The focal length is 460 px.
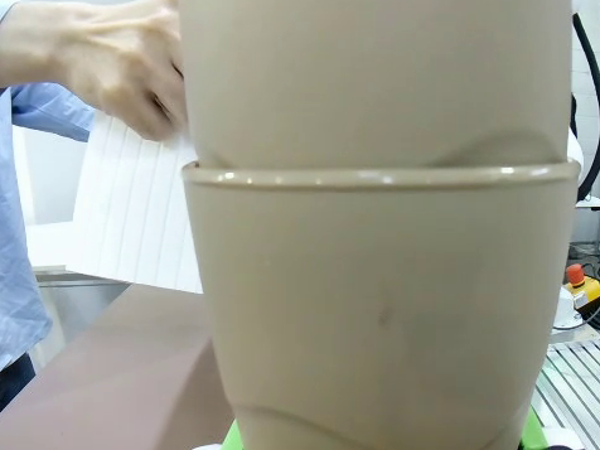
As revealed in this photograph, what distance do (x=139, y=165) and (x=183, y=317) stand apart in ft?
1.515

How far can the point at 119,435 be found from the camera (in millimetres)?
413

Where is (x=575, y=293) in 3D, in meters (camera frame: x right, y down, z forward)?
(0.600, 0.141, 0.865)

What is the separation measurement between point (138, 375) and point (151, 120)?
0.386m

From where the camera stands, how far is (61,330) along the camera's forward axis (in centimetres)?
191.9

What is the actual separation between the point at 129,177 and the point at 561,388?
708 mm

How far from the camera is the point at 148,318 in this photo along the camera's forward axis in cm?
71.2

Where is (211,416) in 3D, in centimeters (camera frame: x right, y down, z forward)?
(-9.6, 19.9, 44.7)

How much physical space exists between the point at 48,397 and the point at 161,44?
18.01 inches

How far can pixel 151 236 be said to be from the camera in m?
0.290

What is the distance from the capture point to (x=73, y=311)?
6.269 feet

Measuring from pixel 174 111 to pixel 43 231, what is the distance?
5.094 ft

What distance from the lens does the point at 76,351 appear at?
603 mm

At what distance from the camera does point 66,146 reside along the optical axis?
6.734 feet

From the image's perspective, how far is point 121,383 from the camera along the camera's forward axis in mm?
515

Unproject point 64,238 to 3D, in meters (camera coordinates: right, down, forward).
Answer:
(-0.792, 0.034, 1.403)

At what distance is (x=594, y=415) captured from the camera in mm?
548
